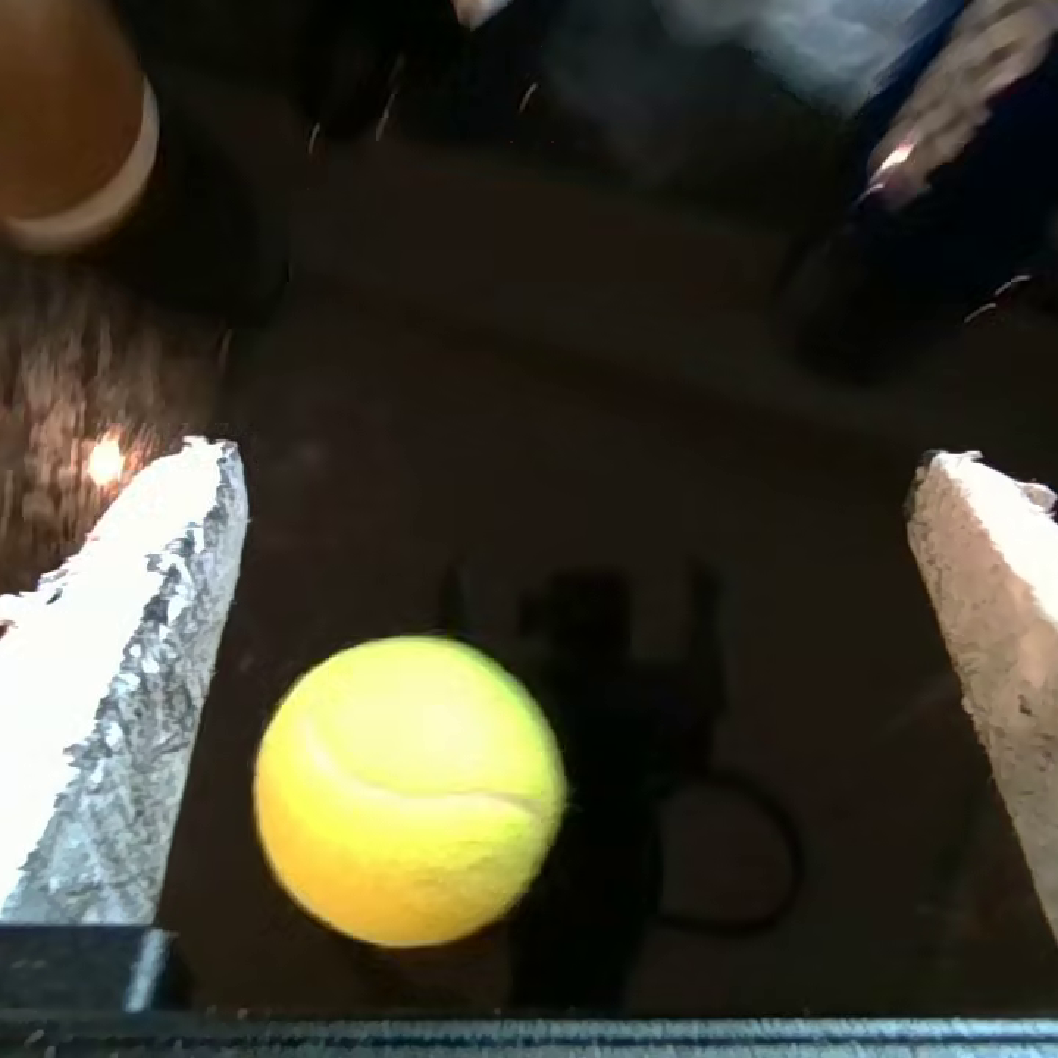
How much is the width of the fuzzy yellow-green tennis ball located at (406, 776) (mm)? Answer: 66 mm
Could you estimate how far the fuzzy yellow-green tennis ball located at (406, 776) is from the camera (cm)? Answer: 19.4 cm
